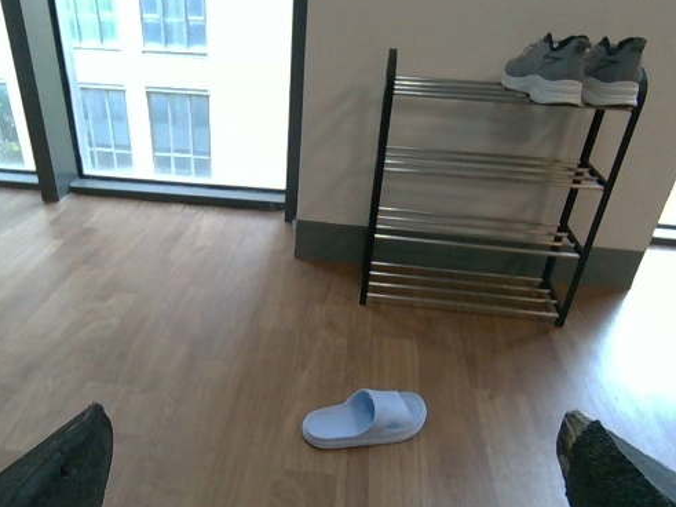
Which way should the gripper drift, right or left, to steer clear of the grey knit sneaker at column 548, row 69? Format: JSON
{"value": "left"}
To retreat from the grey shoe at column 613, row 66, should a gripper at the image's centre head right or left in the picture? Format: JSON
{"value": "left"}
